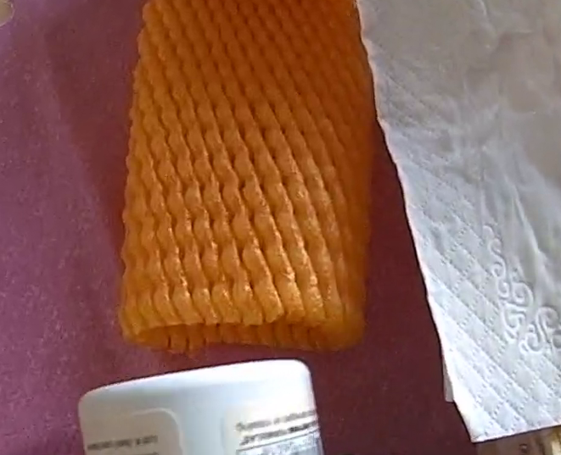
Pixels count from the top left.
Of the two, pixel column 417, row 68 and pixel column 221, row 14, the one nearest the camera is pixel column 417, row 68.
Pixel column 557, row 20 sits 0.113 meters from the camera.
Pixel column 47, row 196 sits 0.140 meters from the camera.
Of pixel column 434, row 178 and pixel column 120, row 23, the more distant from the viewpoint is pixel column 120, row 23.
